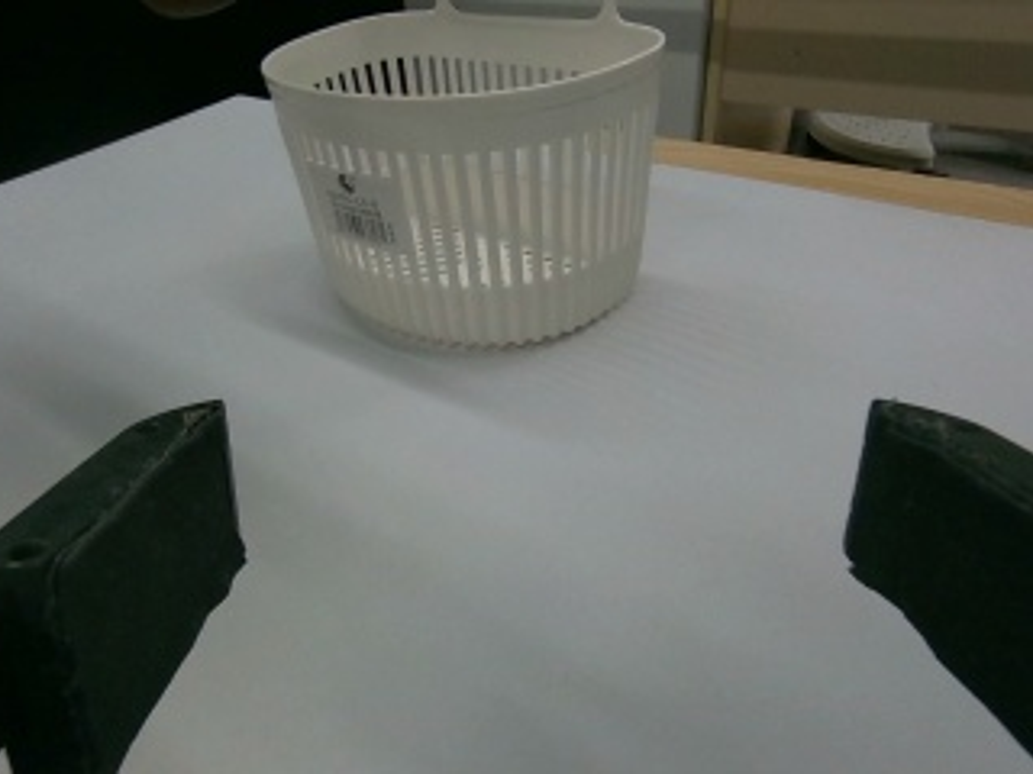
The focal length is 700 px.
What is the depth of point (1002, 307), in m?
0.276
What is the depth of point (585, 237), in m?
0.261
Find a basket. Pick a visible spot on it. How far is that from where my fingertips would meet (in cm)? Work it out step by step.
Where the fingertips would meet: at (535, 427), depth ≈ 11.2 cm
Basket: at (476, 182), depth ≈ 24.1 cm
Ahead = object depth − fingertip depth = 24.1 − 11.2 = 12.9 cm
Right of the fingertips ≈ -1.0 cm
Down from the fingertips ≈ -7.7 cm
Straight-line distance = √(ahead² + right² + down²) = √(12.9² + (-1.0)² + (-7.7)²) = 15.1 cm
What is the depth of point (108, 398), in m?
0.283
